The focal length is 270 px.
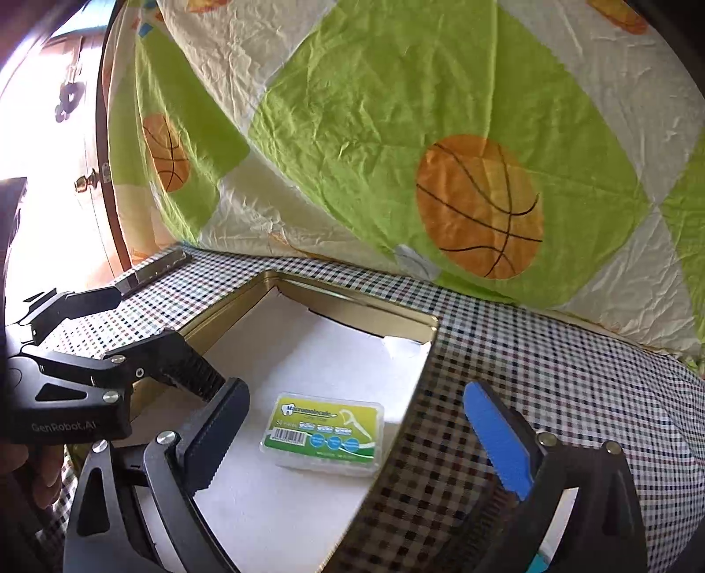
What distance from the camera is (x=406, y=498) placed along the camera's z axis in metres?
0.15

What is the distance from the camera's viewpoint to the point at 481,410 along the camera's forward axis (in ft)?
0.30

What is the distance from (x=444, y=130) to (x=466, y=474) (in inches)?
12.12

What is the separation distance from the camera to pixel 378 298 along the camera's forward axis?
0.842 feet

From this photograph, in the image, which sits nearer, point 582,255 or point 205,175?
point 582,255

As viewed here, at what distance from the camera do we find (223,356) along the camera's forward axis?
0.774ft

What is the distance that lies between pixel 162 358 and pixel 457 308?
323mm

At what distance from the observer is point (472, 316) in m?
0.31

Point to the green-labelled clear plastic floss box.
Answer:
[325, 433]

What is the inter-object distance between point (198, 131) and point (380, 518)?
52.0 cm

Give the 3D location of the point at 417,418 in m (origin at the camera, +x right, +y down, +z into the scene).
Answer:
(0.051, 0.094, 0.203)

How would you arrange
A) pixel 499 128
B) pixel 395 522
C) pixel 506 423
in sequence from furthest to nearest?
pixel 499 128
pixel 395 522
pixel 506 423

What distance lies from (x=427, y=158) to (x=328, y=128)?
0.12 meters

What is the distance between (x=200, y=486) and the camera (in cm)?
6.0

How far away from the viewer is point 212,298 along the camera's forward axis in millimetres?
329

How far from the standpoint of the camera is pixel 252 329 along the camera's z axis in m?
0.27

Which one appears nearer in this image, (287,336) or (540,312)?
(287,336)

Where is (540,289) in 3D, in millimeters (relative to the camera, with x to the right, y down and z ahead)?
(227, -17, 276)
